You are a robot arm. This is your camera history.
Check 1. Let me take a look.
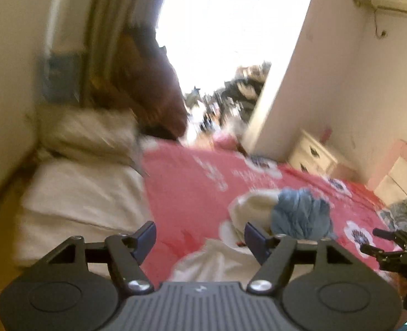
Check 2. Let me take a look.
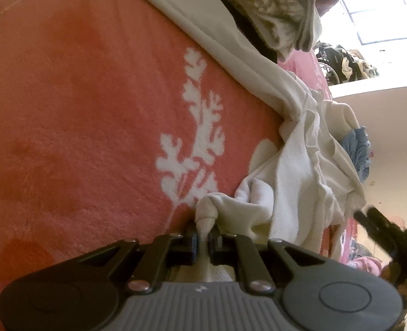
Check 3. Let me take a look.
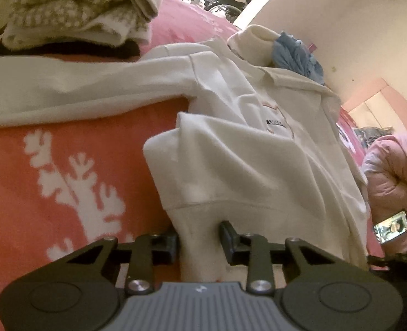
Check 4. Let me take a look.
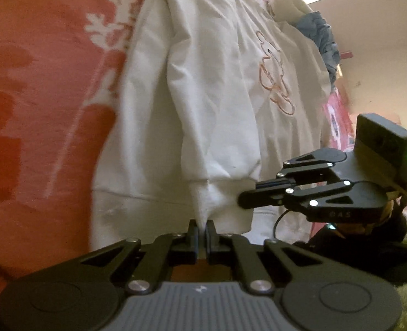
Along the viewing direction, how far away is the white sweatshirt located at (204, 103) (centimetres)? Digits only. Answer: 16.4
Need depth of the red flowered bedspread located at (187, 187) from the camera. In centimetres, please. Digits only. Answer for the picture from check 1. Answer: 67.1
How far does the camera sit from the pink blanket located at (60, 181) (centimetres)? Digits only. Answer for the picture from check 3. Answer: 12.2
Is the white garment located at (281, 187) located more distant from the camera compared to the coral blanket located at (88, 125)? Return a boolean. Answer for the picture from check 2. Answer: True
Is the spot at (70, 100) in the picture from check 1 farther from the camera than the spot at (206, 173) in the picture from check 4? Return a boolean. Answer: True
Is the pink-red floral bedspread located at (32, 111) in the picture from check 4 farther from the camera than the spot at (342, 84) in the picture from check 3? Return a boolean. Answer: False
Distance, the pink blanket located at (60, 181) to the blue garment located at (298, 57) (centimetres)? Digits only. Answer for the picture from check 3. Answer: 58.6
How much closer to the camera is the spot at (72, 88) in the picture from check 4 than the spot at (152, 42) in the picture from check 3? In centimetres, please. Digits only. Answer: 17.9
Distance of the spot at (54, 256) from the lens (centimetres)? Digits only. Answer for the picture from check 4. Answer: 10.4
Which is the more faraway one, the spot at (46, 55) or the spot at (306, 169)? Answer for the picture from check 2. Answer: spot at (306, 169)
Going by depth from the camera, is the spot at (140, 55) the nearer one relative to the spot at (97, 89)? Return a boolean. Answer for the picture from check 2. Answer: False
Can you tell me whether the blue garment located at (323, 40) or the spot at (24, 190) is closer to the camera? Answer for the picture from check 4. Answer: spot at (24, 190)
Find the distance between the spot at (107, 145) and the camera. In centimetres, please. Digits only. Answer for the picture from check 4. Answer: 14.0
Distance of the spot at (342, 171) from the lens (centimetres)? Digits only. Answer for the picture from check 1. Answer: 143.0
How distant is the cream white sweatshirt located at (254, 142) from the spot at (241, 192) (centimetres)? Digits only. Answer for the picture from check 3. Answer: 4.0
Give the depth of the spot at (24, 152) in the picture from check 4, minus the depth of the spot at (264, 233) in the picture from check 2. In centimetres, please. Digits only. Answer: -7.1
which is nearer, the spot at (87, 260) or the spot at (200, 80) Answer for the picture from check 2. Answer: spot at (87, 260)
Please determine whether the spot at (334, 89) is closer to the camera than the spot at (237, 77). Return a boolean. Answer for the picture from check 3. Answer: False
